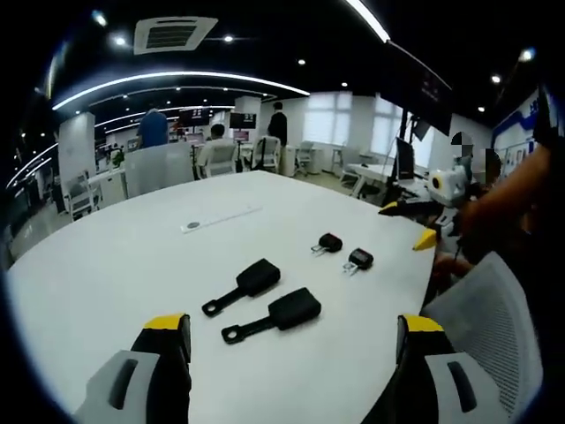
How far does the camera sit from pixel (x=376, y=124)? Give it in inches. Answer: 135.5in from the camera.
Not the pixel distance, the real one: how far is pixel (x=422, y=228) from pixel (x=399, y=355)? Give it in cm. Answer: That's roughly 68.4cm.
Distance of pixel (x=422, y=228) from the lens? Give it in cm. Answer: It's 58.2cm away.
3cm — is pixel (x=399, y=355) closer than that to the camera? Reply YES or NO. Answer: NO
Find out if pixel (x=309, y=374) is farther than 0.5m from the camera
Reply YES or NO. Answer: NO
